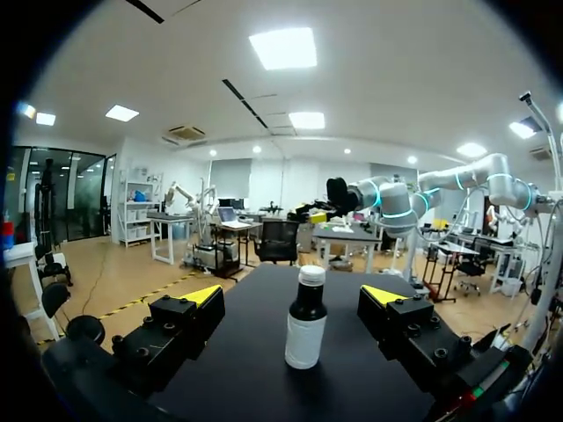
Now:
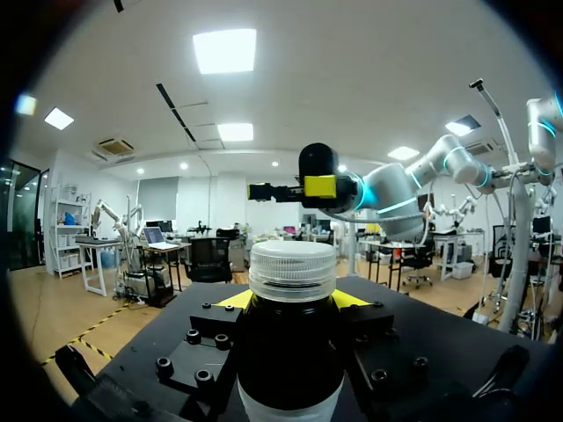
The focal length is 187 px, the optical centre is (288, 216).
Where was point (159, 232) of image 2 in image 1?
[232, 211]
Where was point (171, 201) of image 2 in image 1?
[243, 181]
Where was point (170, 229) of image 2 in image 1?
[241, 207]
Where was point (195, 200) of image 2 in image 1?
[268, 180]
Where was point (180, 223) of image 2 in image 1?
[253, 202]
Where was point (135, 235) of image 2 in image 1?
[208, 212]
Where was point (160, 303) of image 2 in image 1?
[225, 274]
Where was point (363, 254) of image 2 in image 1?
[426, 250]
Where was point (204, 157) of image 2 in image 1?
[277, 142]
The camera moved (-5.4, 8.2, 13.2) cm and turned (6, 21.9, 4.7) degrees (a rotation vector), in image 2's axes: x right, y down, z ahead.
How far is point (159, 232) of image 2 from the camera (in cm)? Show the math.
Match in image 1: (232, 211)
Lens distortion: too large to triangulate
Estimated depth: about 192.8 cm
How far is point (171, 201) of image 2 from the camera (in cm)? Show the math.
Match in image 1: (243, 181)
Lens distortion: too large to triangulate
Estimated depth: about 413.8 cm
